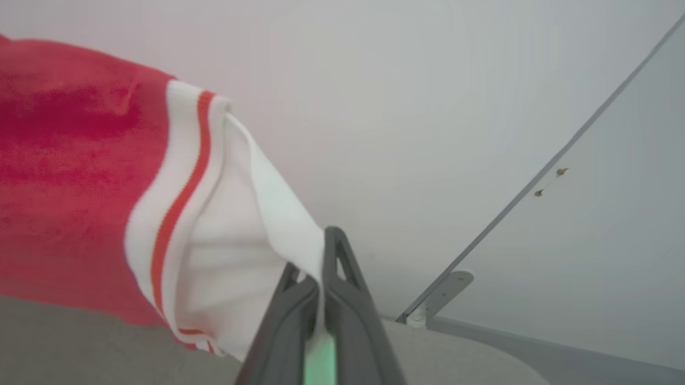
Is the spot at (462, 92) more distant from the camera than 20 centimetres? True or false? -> True.
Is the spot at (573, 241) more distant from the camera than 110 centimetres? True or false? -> False.
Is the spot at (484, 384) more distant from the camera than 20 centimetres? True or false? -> True.
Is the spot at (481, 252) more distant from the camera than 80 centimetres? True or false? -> False.
